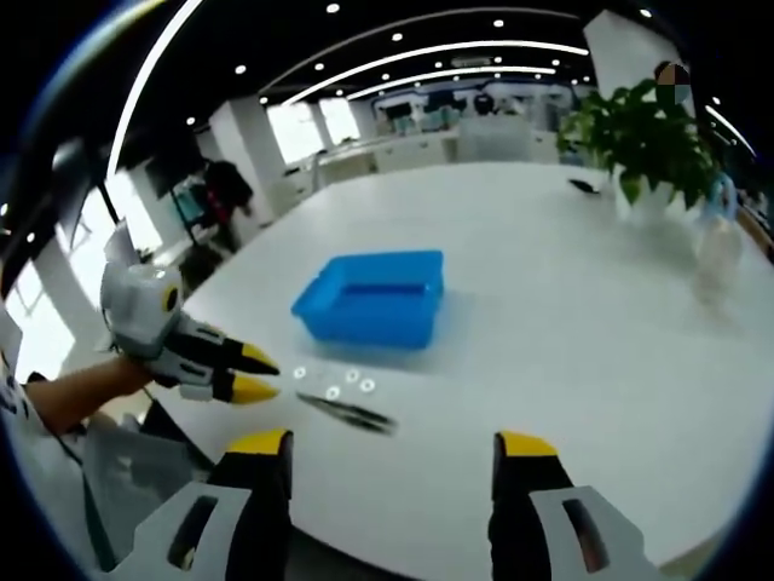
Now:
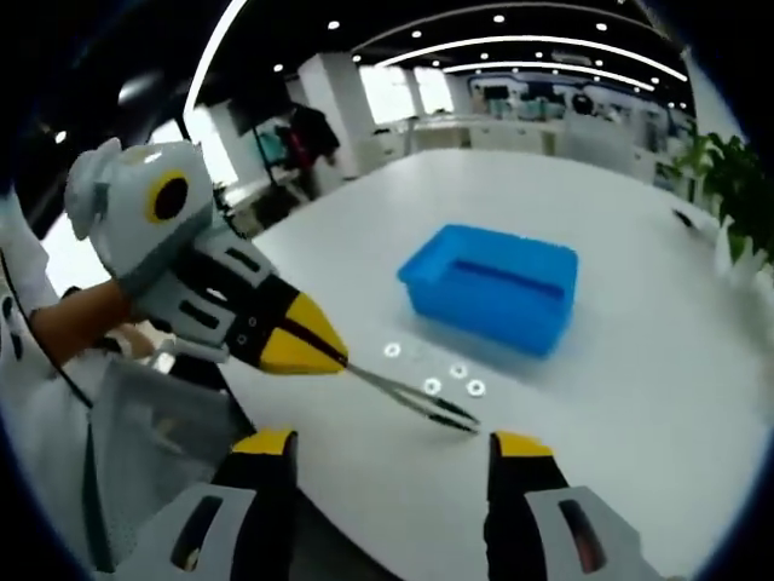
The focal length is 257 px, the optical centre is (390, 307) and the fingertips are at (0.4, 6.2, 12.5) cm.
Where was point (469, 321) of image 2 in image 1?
[354, 334]
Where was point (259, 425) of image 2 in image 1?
[214, 458]
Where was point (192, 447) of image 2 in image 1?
[165, 487]
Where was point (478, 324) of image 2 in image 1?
[361, 335]
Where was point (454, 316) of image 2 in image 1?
[342, 333]
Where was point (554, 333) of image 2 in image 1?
[429, 325]
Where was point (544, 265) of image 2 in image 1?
[413, 270]
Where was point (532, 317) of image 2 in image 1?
[404, 317]
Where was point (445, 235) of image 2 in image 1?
[332, 267]
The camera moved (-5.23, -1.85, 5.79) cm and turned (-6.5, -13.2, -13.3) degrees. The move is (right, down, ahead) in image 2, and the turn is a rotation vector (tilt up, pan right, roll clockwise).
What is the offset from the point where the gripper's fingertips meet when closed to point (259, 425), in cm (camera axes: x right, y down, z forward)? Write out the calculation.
Same point in image 1: (214, 458)
Lens distortion: too large to triangulate
Depth ≈ 22.0 cm
Right of the camera ≈ -13.6 cm
Down from the camera ≈ 12.1 cm
From the fingertips = (right, down, depth) - fingertips = (-13.6, 12.1, 22.0) - (0.4, 6.2, 12.5) = (-14.0, 5.9, 9.5) cm
Is that point where the fingertips would close? no
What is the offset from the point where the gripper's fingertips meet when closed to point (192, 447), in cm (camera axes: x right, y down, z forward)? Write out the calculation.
Same point in image 1: (165, 487)
Lens distortion: too large to triangulate
Depth ≈ 16.4 cm
Right of the camera ≈ -19.1 cm
Down from the camera ≈ 13.4 cm
From the fingertips = (right, down, depth) - fingertips = (-19.1, 13.4, 16.4) - (0.4, 6.2, 12.5) = (-19.5, 7.2, 3.9) cm
Is that point where the fingertips would close? no
